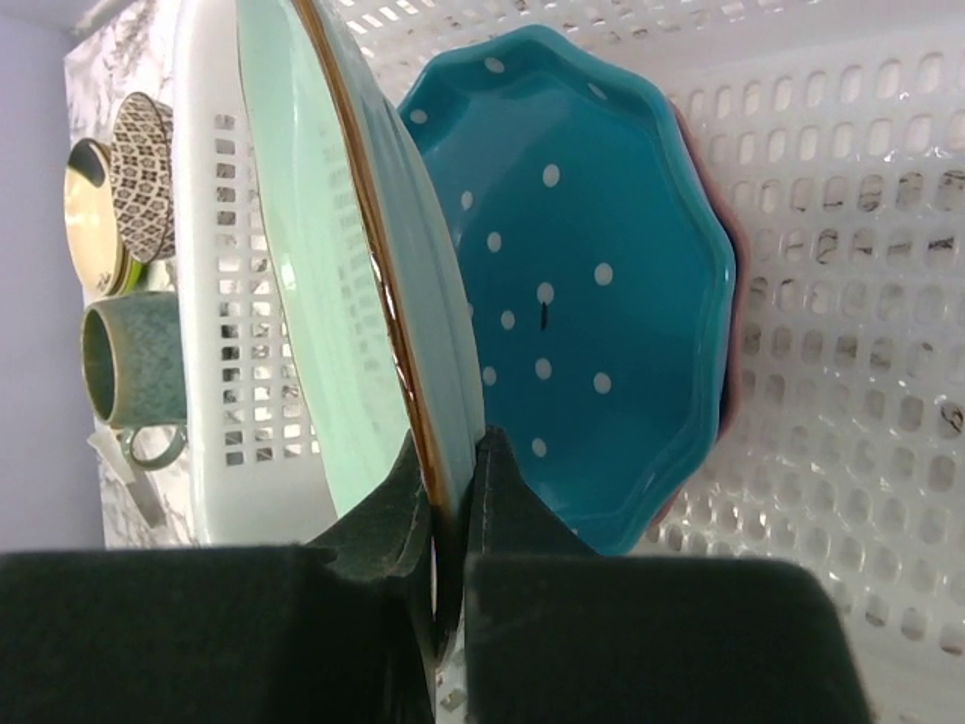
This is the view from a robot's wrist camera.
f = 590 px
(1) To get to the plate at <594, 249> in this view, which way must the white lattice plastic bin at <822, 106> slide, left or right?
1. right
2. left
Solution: 2. left
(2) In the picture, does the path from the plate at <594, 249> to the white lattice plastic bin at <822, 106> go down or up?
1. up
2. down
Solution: 1. up
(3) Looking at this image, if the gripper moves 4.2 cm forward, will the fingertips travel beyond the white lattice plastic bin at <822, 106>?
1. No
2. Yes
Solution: 1. No
